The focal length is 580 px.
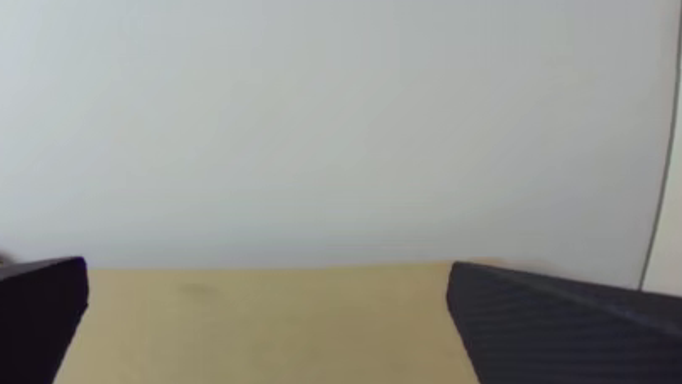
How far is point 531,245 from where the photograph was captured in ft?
2.21

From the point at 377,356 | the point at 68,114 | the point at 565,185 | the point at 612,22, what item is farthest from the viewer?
the point at 565,185

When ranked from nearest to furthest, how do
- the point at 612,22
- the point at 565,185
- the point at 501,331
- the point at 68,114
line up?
1. the point at 501,331
2. the point at 68,114
3. the point at 612,22
4. the point at 565,185

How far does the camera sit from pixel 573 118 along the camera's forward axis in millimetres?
621

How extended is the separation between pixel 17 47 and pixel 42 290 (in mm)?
510

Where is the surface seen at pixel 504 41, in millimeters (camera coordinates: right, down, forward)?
(174, -153, 572)

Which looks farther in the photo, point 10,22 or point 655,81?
point 655,81

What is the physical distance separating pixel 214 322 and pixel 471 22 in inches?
14.92

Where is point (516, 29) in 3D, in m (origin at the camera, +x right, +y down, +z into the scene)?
(0.187, -0.165, 0.569)

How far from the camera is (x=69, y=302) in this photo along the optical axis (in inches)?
3.79

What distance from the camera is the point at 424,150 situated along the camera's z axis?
1.977ft

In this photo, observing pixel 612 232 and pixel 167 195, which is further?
pixel 612 232

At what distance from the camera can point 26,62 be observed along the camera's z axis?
19.61 inches

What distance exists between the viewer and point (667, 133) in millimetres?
656

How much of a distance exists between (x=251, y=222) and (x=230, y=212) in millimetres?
24

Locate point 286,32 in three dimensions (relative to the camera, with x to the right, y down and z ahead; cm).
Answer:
(-5.1, -15.1, 53.3)

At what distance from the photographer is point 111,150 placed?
0.55 meters

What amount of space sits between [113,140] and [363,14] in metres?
0.28

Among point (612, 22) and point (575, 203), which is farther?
point (575, 203)

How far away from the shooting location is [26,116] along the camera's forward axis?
518 millimetres

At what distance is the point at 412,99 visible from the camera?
0.58m

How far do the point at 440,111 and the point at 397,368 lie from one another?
0.28m

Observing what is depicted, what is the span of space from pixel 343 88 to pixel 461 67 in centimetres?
12.5
